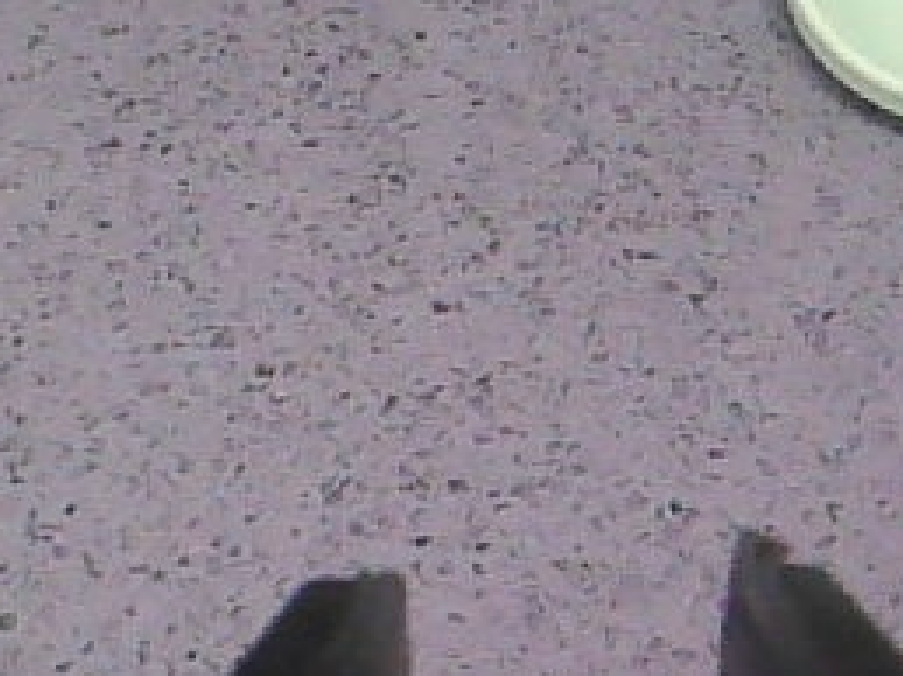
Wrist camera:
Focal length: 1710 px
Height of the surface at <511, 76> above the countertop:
0.0 cm.
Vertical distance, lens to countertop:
25.1 cm.
